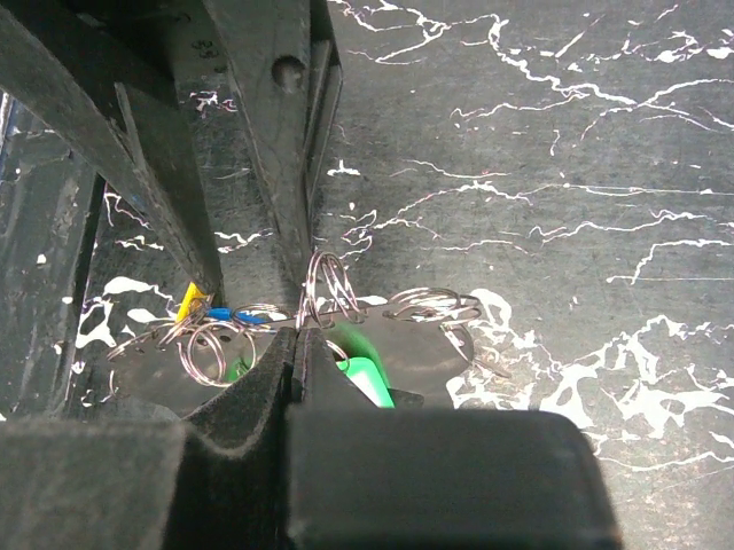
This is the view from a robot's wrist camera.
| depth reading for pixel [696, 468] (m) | 0.213 |
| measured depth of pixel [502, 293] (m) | 0.233 |
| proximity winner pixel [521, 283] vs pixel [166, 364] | pixel [166, 364] |
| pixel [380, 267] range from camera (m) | 0.241 |
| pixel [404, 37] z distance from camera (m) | 0.264 |
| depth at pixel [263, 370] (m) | 0.105 |
